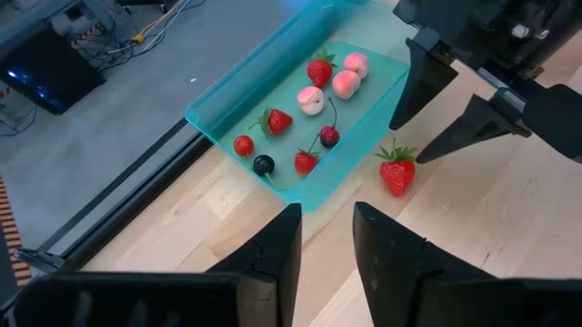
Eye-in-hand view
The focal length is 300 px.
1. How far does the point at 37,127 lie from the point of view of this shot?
223.3 centimetres
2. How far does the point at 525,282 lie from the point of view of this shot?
3.5 centimetres
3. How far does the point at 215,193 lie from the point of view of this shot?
34.8 centimetres
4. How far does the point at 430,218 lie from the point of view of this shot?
26.4 centimetres
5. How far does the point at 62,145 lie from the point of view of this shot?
201.0 centimetres
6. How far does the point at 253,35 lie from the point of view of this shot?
207.8 centimetres
